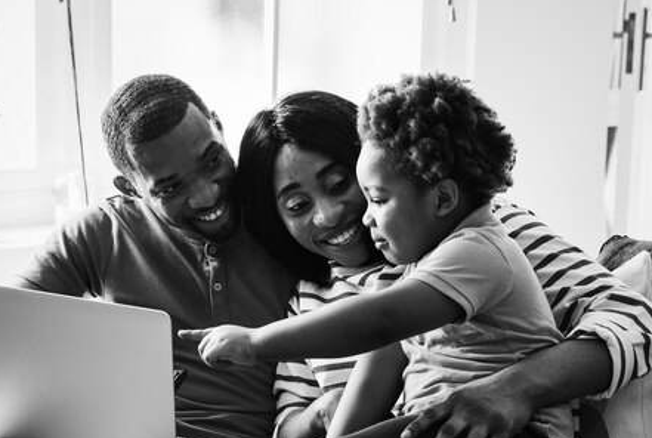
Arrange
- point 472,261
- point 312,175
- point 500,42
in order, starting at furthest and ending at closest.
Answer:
1. point 500,42
2. point 312,175
3. point 472,261

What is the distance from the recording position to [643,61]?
325cm

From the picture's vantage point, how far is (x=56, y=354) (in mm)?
1496

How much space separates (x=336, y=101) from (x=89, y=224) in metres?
0.49

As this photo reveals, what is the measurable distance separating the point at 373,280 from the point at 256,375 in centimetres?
28

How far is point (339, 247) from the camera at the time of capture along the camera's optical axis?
68.6 inches

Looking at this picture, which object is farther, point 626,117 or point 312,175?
point 626,117

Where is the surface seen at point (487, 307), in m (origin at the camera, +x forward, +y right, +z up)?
(1.41, 0.20, -0.11)

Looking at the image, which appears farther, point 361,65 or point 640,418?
point 361,65

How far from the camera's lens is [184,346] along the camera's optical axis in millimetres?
1859

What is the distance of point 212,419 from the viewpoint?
5.92 ft

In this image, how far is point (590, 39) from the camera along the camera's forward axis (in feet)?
10.6

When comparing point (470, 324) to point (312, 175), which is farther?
point (312, 175)

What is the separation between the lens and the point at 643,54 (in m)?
3.23

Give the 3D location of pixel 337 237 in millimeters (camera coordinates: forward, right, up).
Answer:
(1729, 18, -29)

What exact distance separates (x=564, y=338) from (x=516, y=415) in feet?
0.65

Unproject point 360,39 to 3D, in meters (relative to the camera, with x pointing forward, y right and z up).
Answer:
(3.24, 0.10, 0.52)

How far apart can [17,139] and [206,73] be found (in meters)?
0.54

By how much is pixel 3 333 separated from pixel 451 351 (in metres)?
0.62

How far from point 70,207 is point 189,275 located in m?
0.90

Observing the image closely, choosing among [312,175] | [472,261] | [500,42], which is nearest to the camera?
[472,261]

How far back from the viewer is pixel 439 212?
1.49 metres

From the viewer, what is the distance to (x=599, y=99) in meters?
3.25
